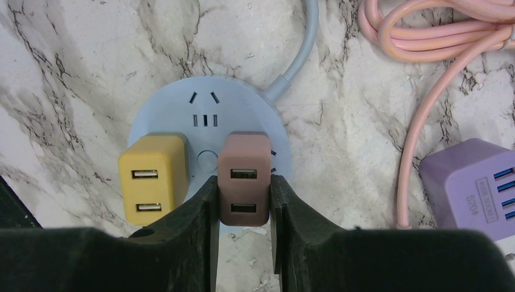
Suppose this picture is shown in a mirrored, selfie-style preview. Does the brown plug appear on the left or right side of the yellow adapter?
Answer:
left
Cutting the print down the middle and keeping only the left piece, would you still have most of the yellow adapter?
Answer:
yes
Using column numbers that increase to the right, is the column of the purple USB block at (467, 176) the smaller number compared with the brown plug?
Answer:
no
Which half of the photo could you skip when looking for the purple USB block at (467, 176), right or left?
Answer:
left
